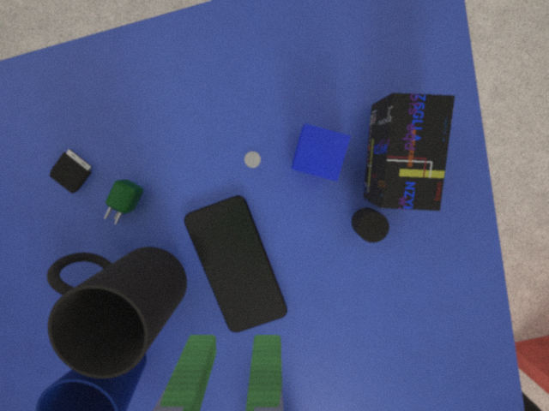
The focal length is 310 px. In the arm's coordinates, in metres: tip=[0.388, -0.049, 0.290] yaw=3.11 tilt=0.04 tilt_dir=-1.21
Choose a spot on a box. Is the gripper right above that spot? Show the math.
Box: at (408, 151)
Spot straight below the gripper: (267, 210)
Offset right in the image ≈ 0.133 m
Offset up in the image ≈ 0.068 m
Image right, in the arm's axes = (cos(yaw), sin(yaw)) = (cos(3.11), sin(3.11)) = (-1.000, 0.032)
Image up, in the arm's axes = (-sin(yaw), cos(yaw)) = (-0.032, -1.000)
Move = offset right × image right + offset up × image up = 0.133 × (-1.000, 0.032) + 0.068 × (-0.032, -1.000) = (-0.135, -0.064) m
Target = tip + move = (0.388, -0.049) + (-0.135, -0.064) = (0.253, -0.113) m
Length of the move = √((-0.135)² + (-0.064)²) = 0.149 m
Lined up (within 0.02 m)? 0.149 ≥ 0.02, so no
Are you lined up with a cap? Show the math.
Cap: at (370, 224)
Spot straight below the gripper: (267, 210)
Offset right in the image ≈ 0.111 m
Offset up in the image ≈ -0.008 m
Image right, in the arm's axes = (cos(yaw), sin(yaw)) = (cos(3.11), sin(3.11)) = (-1.000, 0.032)
Image up, in the arm's axes = (-sin(yaw), cos(yaw)) = (-0.032, -1.000)
Move = offset right × image right + offset up × image up = 0.111 × (-1.000, 0.032) + (-0.008) × (-0.032, -1.000) = (-0.111, 0.012) m
Target = tip + move = (0.388, -0.049) + (-0.111, 0.012) = (0.277, -0.037) m
Length of the move = √((-0.111)² + 0.012²) = 0.112 m
Lined up (within 0.02 m)? 0.112 ≥ 0.02, so no
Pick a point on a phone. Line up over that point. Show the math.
Phone: at (236, 264)
Spot straight below the gripper: (267, 210)
Offset right in the image ≈ -0.036 m
Offset up in the image ≈ -0.062 m
Image right, in the arm's axes = (cos(yaw), sin(yaw)) = (cos(3.11), sin(3.11)) = (-1.000, 0.032)
Image up, in the arm's axes = (-sin(yaw), cos(yaw)) = (-0.032, -1.000)
Move = offset right × image right + offset up × image up = -0.036 × (-1.000, 0.032) + (-0.062) × (-0.032, -1.000) = (0.038, 0.061) m
Target = tip + move = (0.388, -0.049) + (0.038, 0.061) = (0.426, 0.012) m
Length of the move = √(0.038² + 0.061²) = 0.072 m
Lined up before moving (within 0.02 m)? 0.072 ≥ 0.02, so no
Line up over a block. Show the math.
Block: at (320, 151)
Spot straight below the gripper: (267, 210)
Offset right in the image ≈ 0.055 m
Offset up in the image ≈ 0.068 m
Image right, in the arm's axes = (cos(yaw), sin(yaw)) = (cos(3.11), sin(3.11)) = (-1.000, 0.032)
Image up, in the arm's axes = (-sin(yaw), cos(yaw)) = (-0.032, -1.000)
Move = offset right × image right + offset up × image up = 0.055 × (-1.000, 0.032) + 0.068 × (-0.032, -1.000) = (-0.057, -0.066) m
Target = tip + move = (0.388, -0.049) + (-0.057, -0.066) = (0.331, -0.115) m
Length of the move = √((-0.057)² + (-0.066)²) = 0.087 m
Lined up before moving (within 0.02 m)? 0.087 ≥ 0.02, so no
